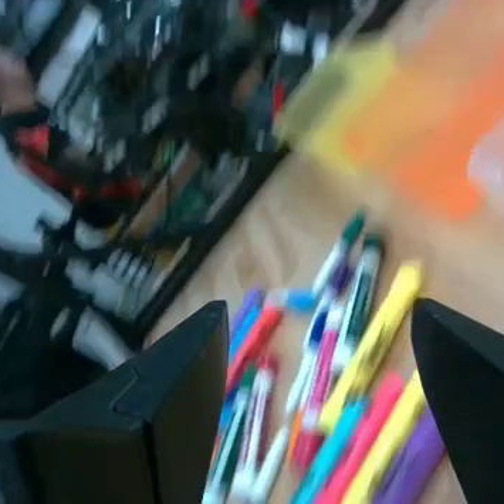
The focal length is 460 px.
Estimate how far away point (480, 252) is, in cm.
29.6
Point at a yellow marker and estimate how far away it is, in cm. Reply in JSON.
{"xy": [352, 384], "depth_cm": 30.2}
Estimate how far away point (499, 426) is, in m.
0.073
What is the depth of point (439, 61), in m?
0.397
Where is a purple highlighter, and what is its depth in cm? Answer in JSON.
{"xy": [416, 462], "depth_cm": 23.0}
